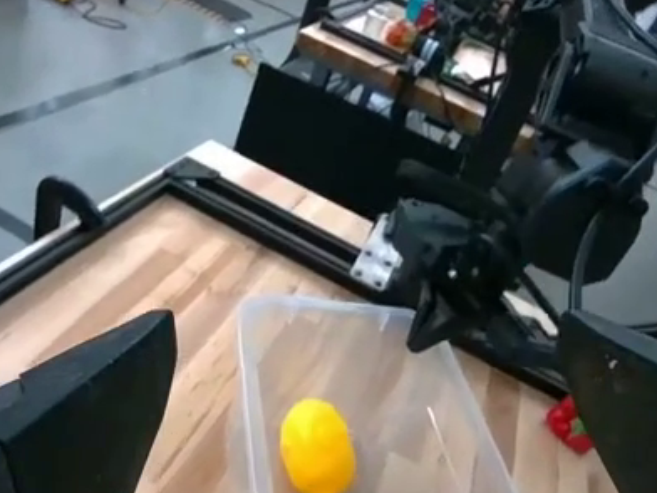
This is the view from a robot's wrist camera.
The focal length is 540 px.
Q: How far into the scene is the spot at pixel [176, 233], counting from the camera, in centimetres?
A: Roughly 70.2 centimetres.
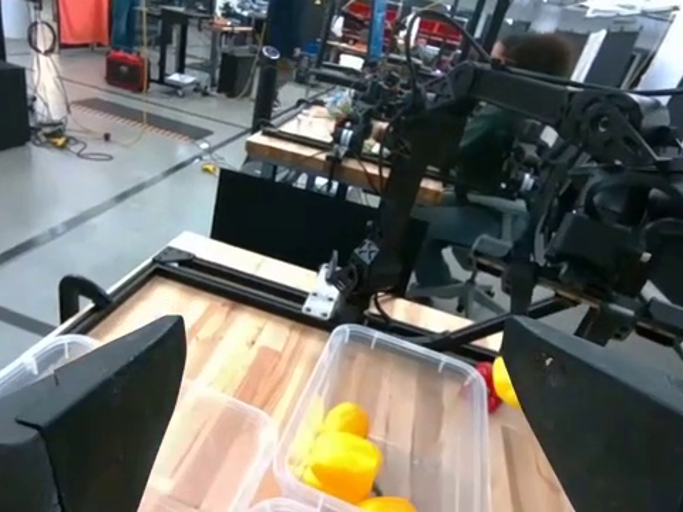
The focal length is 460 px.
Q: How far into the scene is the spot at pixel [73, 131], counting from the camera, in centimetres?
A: Roughly 386.4 centimetres.
